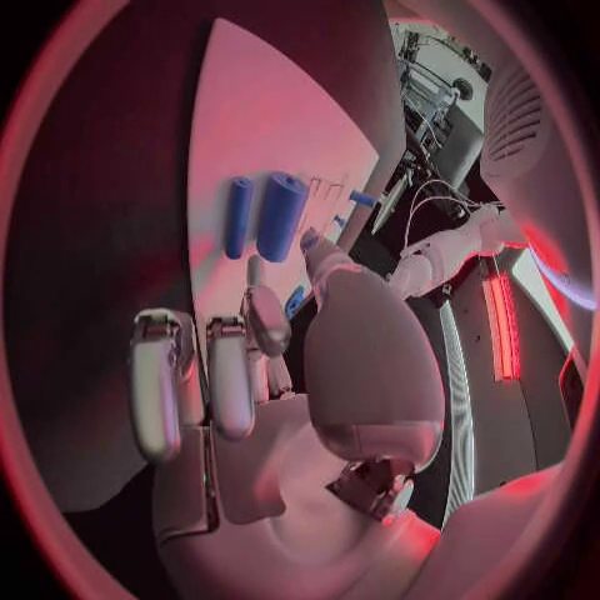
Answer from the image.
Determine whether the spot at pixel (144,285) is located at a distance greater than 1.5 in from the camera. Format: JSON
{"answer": true}

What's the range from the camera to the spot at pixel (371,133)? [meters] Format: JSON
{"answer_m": 0.213}

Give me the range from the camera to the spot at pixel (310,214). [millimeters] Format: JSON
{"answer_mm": 193}

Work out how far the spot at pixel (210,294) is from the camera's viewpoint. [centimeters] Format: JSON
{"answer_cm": 15.1}

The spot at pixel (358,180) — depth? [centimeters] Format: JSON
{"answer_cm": 28.8}

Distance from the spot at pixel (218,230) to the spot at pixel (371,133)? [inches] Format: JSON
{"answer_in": 10.7}

